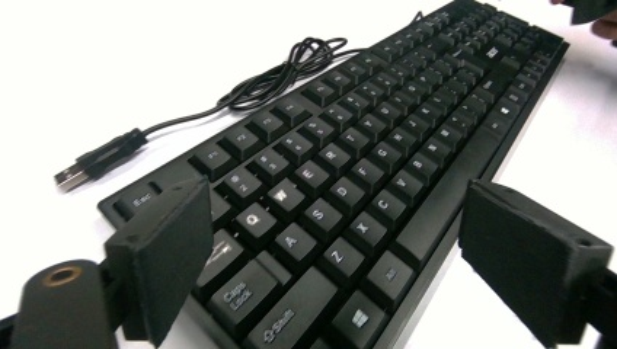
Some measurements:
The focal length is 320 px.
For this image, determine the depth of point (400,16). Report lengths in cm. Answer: 34.7
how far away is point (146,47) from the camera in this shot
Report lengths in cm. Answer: 24.6
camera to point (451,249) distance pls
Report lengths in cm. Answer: 15.2
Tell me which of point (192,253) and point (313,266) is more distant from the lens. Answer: point (313,266)
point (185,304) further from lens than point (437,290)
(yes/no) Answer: No
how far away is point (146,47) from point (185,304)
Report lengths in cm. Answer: 21.3
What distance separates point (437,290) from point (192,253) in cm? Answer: 11.9
